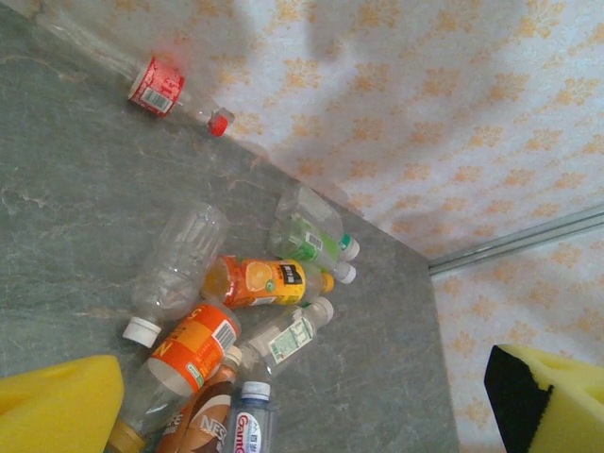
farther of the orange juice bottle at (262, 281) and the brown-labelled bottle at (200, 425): the orange juice bottle
